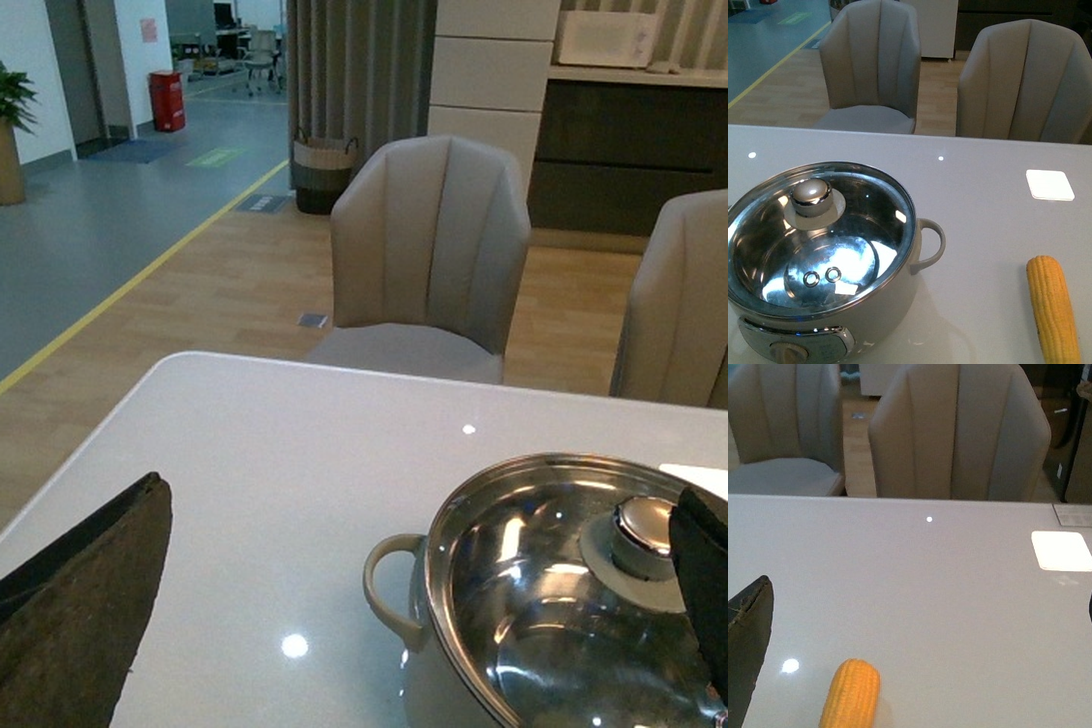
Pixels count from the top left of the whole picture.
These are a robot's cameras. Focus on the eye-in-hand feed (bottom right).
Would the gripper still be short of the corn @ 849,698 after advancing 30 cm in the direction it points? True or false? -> False.
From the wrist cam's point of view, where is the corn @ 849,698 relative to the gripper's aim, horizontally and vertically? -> Just 5.7 cm to the left and 28.1 cm down.
